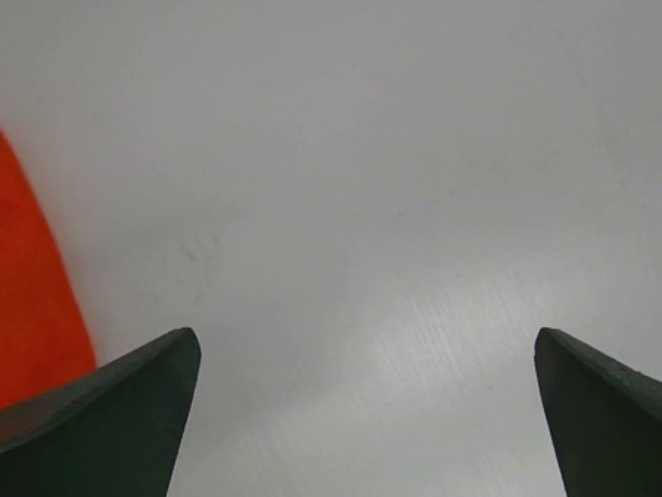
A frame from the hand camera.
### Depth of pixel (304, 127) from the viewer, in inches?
17

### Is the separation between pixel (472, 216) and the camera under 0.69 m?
Yes.

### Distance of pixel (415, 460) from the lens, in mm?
399

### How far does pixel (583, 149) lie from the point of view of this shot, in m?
0.43

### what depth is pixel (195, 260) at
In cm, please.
41

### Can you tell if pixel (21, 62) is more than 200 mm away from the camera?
Yes.

